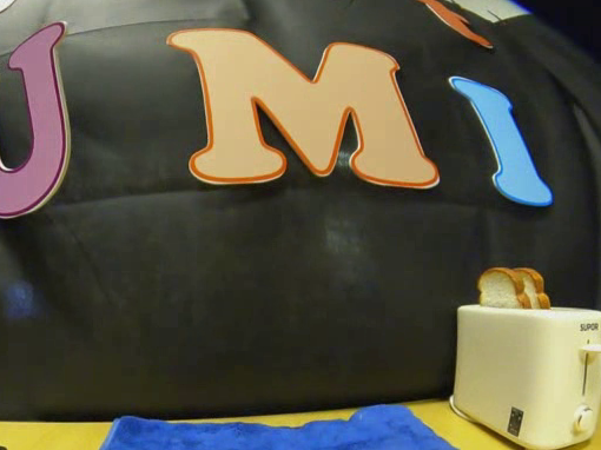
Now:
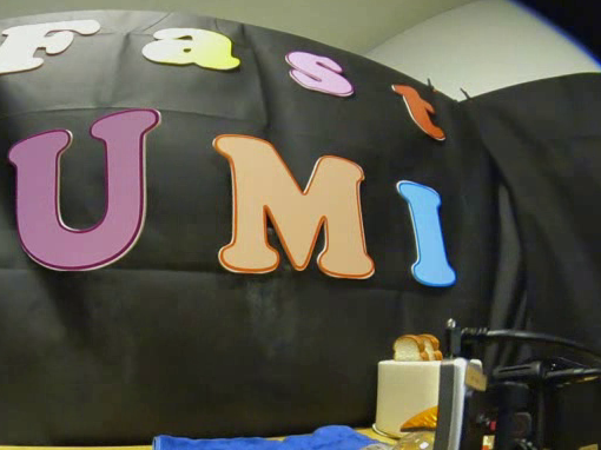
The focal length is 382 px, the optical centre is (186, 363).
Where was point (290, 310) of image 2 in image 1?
[316, 233]
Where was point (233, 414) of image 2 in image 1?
[247, 383]
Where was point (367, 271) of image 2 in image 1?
[428, 179]
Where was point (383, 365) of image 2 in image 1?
[465, 312]
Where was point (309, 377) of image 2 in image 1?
[355, 330]
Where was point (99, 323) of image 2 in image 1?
[58, 271]
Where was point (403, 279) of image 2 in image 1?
[484, 193]
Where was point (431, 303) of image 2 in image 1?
[528, 226]
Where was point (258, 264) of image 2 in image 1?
[254, 171]
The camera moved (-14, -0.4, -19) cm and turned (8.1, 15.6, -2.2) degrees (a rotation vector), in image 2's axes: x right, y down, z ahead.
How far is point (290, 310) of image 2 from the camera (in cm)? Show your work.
Same point in image 1: (316, 233)
Lens distortion: too large to triangulate
Depth by eye: about 64.7 cm
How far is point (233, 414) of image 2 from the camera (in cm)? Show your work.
Same point in image 1: (247, 383)
Lens distortion: too large to triangulate
Depth by eye: about 66.8 cm
